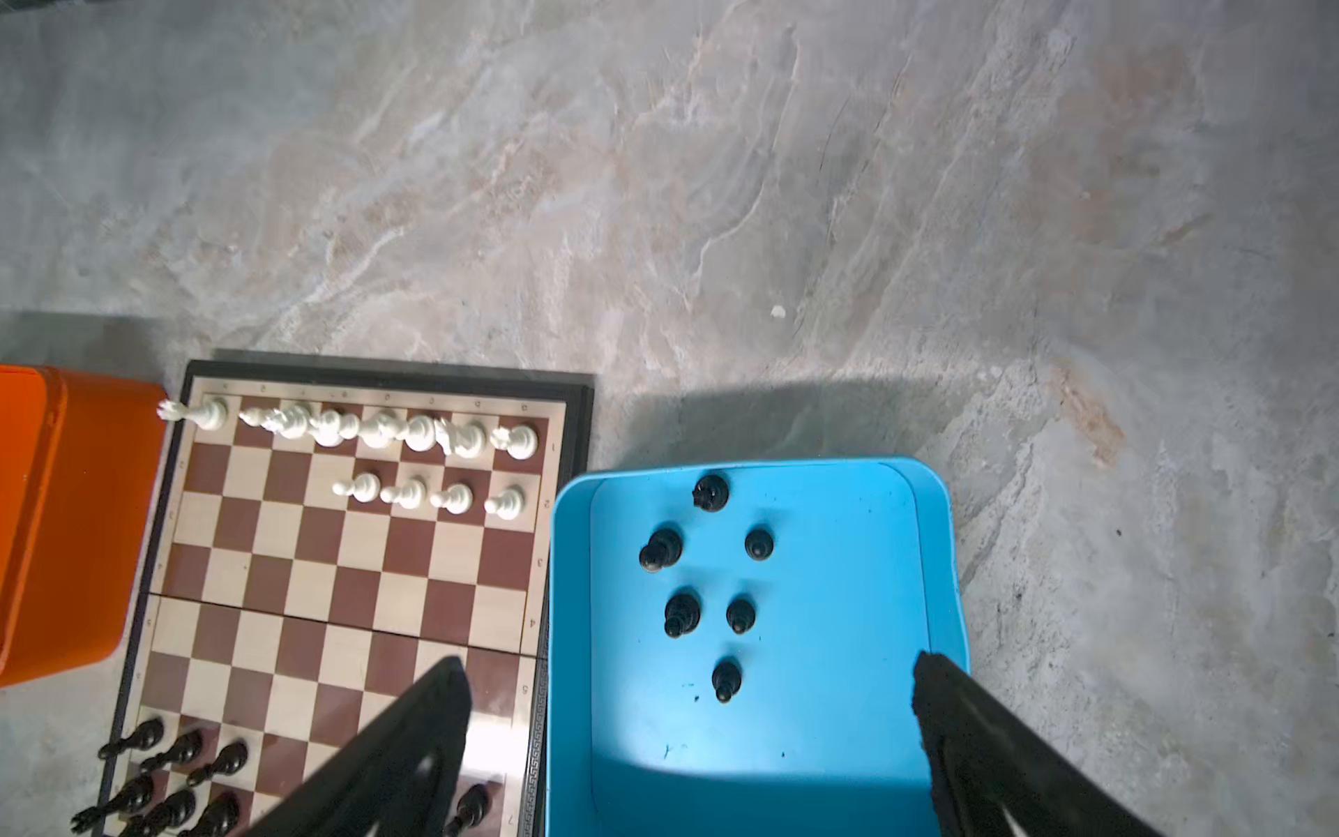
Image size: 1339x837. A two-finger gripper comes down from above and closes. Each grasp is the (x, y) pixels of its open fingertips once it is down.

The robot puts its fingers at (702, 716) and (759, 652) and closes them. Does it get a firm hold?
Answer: Yes

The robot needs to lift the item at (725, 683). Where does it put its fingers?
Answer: [[703, 694], [752, 665]]

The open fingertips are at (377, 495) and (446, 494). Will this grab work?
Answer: Yes

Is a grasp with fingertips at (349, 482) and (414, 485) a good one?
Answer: No

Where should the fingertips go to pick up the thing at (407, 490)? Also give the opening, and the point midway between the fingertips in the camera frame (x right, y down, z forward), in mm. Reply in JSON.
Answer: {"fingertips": [[386, 507], [434, 482]], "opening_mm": 33, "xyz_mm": [-164, 46, 280]}

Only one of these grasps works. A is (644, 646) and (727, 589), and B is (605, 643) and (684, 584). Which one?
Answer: A

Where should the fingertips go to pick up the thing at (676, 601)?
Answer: [[658, 635], [709, 591]]

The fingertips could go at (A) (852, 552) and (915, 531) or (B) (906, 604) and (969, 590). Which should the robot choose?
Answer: B

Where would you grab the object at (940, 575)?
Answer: [[899, 561], [964, 543]]

